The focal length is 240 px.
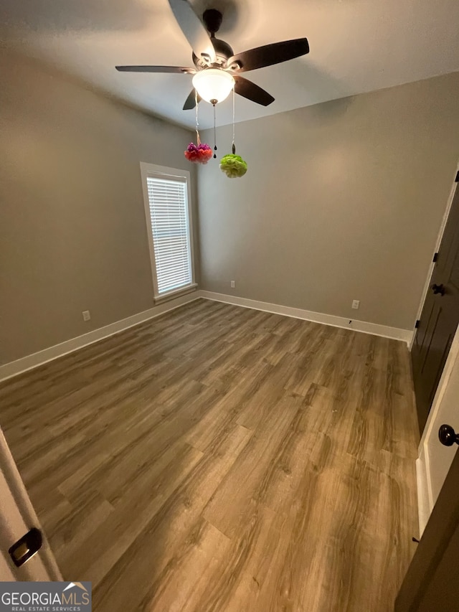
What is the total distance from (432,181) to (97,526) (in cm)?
375

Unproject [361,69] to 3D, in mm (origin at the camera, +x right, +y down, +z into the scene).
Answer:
(1137, -2039, 2113)

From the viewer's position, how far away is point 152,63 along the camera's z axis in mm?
2045

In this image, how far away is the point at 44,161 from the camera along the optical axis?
7.40 feet

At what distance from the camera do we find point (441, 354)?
61.0 inches

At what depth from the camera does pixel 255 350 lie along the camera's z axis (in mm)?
2734

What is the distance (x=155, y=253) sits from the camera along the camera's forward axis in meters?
3.52

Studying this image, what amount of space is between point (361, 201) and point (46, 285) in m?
3.51

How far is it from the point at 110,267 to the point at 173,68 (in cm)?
206

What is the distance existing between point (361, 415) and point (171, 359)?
1.80 m

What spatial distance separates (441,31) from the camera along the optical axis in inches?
64.7

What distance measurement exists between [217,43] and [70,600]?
8.53ft

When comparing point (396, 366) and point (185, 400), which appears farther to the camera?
point (396, 366)

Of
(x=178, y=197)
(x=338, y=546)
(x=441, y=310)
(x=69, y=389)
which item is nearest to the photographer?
(x=338, y=546)

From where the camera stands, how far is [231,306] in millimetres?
4027

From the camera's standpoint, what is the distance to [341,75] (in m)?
2.20

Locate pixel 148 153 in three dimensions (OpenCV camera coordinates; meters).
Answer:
(-1.03, -1.92, 3.09)

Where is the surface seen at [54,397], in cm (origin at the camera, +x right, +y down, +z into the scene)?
(-148, 77, 207)

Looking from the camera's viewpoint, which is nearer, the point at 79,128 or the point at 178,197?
the point at 79,128

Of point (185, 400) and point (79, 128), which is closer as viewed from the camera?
point (185, 400)

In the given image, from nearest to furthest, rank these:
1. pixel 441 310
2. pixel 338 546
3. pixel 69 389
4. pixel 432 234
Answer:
pixel 338 546 < pixel 441 310 < pixel 69 389 < pixel 432 234

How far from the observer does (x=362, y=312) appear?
10.2 ft

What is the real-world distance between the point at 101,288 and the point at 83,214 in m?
0.84
